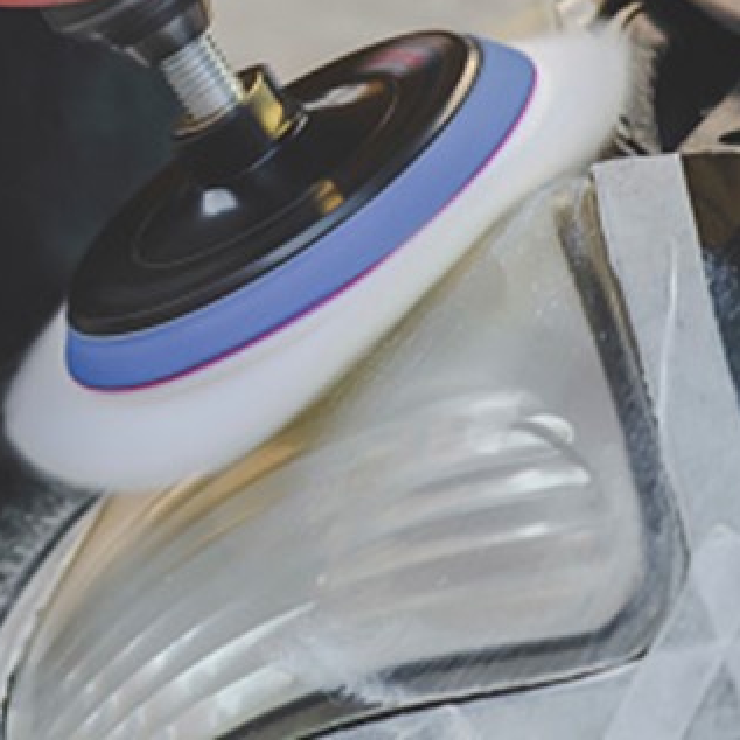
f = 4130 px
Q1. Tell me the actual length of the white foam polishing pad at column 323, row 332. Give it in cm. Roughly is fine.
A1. It's 15 cm long.

